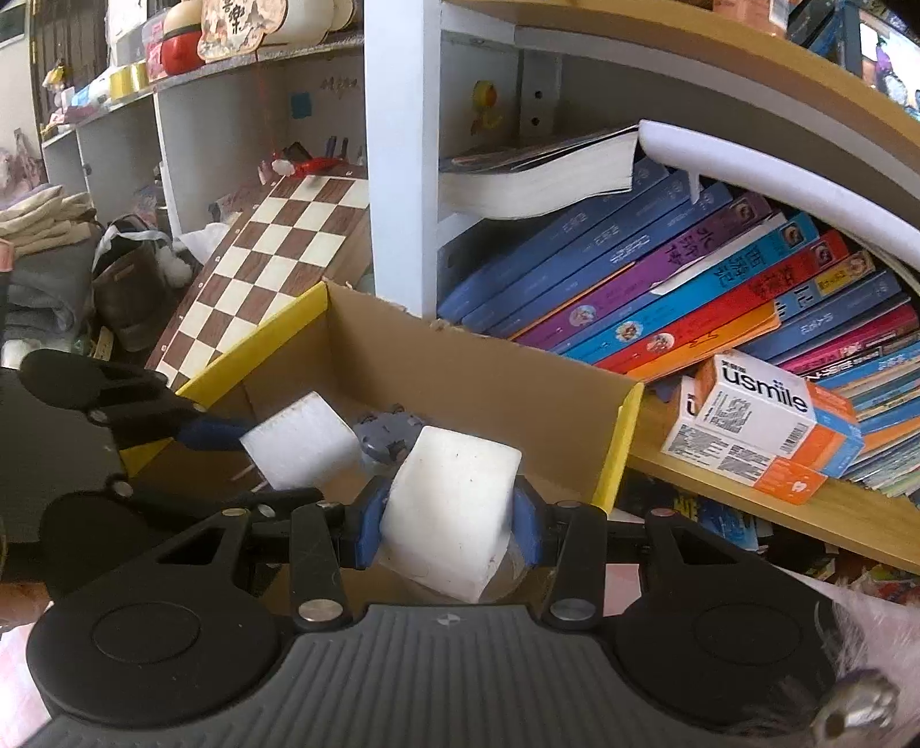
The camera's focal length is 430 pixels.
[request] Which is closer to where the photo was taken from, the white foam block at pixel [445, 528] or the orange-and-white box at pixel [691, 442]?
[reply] The white foam block.
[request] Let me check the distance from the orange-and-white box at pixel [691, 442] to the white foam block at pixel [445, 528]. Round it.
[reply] 23 centimeters.
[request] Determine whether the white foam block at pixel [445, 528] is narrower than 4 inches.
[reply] Yep.
